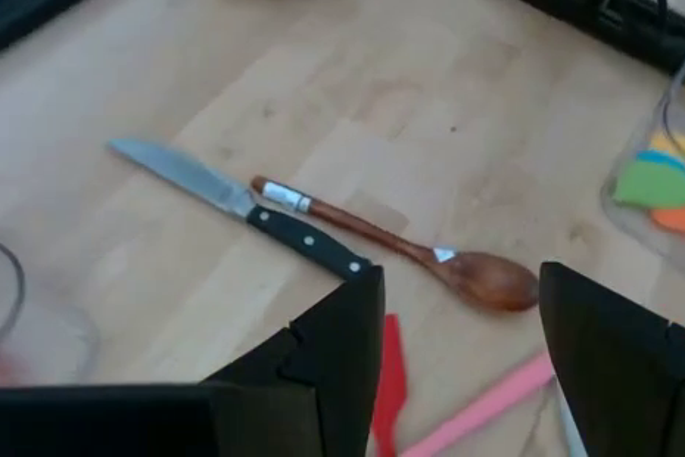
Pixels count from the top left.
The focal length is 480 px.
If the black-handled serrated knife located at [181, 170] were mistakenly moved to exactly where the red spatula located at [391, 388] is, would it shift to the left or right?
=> right
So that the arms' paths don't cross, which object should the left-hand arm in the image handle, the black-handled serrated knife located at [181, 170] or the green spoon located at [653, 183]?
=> the black-handled serrated knife
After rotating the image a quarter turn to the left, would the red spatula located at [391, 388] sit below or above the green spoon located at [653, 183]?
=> below
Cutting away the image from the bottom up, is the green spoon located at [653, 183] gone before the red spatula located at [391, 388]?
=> no
